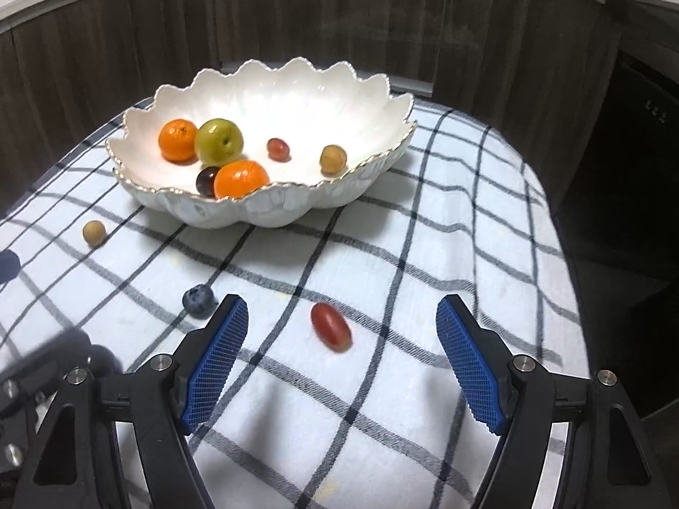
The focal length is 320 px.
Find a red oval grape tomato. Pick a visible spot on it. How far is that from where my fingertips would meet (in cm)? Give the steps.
Where the fingertips would meet: at (345, 299), depth ≈ 12.9 cm
Red oval grape tomato: at (330, 326), depth ≈ 16.6 cm
Ahead = object depth - fingertip depth = 16.6 - 12.9 = 3.7 cm
Right of the fingertips ≈ -0.8 cm
Down from the fingertips ≈ 2.6 cm
Total distance = sqrt(ahead^2 + right^2 + down^2) = sqrt(3.7^2 + (-0.8)^2 + 2.6^2) = 4.6 cm
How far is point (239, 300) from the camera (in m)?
0.11
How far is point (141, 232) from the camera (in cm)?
23.3
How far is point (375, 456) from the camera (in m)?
0.12
